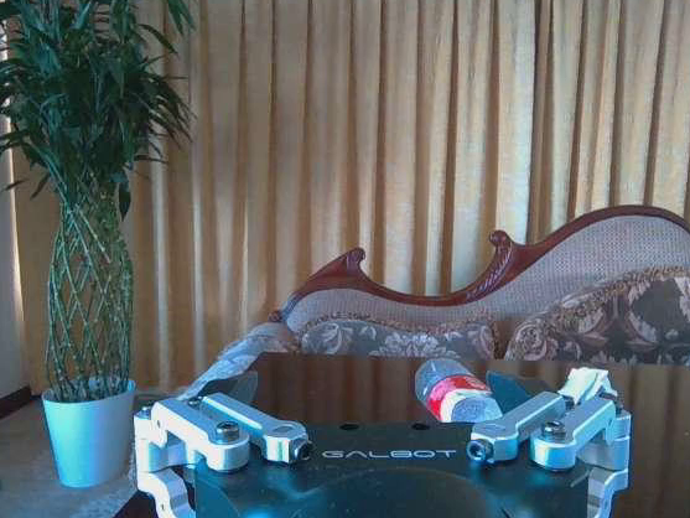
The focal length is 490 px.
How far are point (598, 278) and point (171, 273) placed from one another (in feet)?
6.517

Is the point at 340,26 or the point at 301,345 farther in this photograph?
the point at 340,26

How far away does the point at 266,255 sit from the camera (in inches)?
99.62

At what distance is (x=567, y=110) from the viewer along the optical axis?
7.766 ft

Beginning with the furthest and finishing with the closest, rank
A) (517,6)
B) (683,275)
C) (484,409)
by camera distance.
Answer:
1. (517,6)
2. (683,275)
3. (484,409)

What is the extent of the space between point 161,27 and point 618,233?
228.5 cm

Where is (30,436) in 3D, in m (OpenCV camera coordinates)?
(-1.447, 0.818, 2.221)

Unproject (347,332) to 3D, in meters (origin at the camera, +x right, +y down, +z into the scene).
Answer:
(0.009, 0.254, 1.679)

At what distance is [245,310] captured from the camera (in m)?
2.562

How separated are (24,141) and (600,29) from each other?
2.574 meters

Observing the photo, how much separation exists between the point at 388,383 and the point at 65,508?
5.369 ft

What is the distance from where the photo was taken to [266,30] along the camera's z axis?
2.411 m

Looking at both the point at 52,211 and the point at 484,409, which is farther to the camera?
the point at 52,211

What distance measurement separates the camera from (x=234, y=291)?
256.1cm

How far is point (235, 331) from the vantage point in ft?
8.383

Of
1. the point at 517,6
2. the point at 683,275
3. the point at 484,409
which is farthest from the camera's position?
the point at 517,6

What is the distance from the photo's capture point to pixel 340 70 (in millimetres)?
2408

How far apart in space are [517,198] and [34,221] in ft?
8.039

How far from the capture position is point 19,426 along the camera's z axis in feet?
7.613

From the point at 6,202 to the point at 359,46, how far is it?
195.1 centimetres

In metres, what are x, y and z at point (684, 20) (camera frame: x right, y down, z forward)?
(1.613, -1.133, 2.304)

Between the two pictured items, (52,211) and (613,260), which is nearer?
(613,260)

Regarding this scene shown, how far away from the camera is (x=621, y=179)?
2.400 metres
